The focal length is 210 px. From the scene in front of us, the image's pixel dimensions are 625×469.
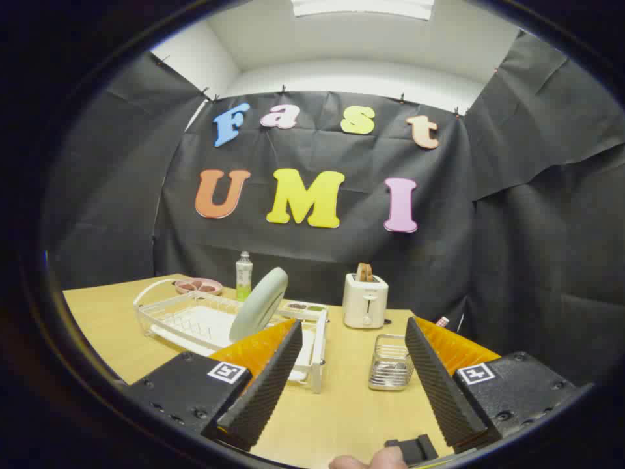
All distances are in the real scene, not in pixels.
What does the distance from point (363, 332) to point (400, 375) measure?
0.288 meters

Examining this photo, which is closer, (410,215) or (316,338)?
(316,338)

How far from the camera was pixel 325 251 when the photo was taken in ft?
3.204

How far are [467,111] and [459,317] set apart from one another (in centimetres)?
149.8

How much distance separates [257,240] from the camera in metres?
1.008

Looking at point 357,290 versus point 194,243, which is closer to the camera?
point 357,290

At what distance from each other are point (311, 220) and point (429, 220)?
59.3cm

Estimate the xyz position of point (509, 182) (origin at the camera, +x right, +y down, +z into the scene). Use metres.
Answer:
(0.795, -0.270, 0.553)

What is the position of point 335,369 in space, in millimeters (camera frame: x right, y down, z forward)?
(28, 303, 331)

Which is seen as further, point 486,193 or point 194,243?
point 194,243

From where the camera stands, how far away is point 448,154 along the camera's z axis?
3.051 feet

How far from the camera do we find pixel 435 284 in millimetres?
891

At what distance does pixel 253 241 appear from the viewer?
1008mm

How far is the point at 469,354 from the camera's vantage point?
6.7cm

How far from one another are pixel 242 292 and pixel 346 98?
134.7 centimetres

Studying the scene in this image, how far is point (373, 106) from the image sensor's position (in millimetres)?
1040

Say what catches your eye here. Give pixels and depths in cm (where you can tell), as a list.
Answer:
- pink dish [198, 286]: 76.5 cm
- white toaster [364, 299]: 56.6 cm
- clear bottle [243, 277]
- white wire dish rack [196, 317]
- small wire basket [390, 363]
- pale green plate [259, 304]: 32.5 cm

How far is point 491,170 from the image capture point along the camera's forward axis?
68.2cm
